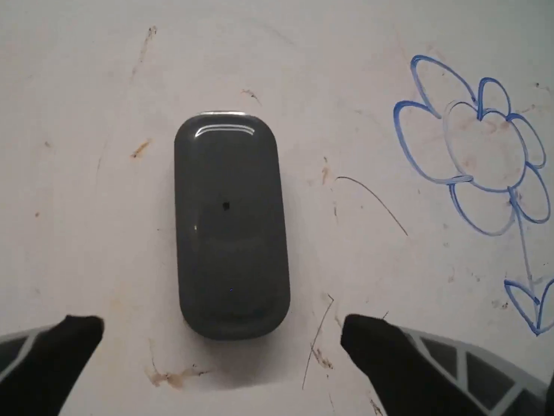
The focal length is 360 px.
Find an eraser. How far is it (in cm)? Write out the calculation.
Position in the image: (231, 232)
Edges: (223, 112), (237, 340)
Apparent size = sqrt((237 - 223)**2 + (340 - 112)**2) = 228 px
Real size ~ 12.8 cm
Depth = focal length * real size / apparent size = 360 * 12.8 / 228 = 20.2 cm
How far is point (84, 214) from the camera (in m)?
0.210
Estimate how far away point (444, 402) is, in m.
0.065
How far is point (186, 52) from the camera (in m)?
0.240
